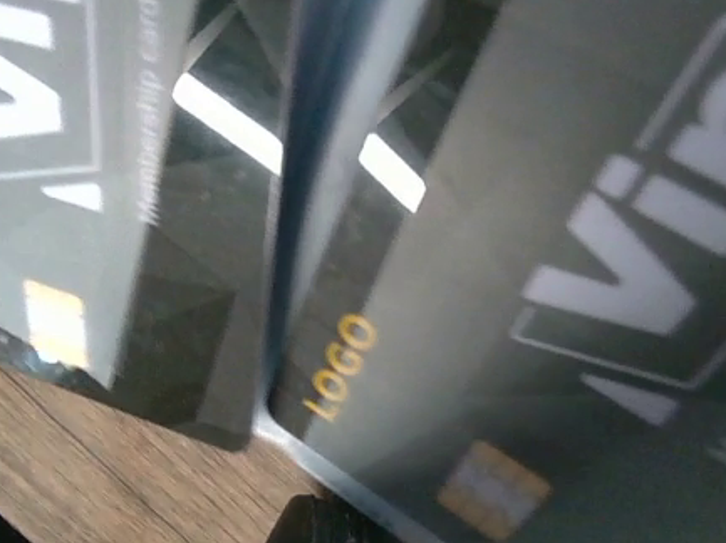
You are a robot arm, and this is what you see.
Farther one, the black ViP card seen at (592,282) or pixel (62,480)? Pixel (62,480)
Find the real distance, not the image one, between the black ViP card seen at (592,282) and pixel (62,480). 108 millimetres
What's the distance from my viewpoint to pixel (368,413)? 69 millimetres
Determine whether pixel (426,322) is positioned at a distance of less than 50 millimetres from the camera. No
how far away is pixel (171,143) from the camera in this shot 61 millimetres
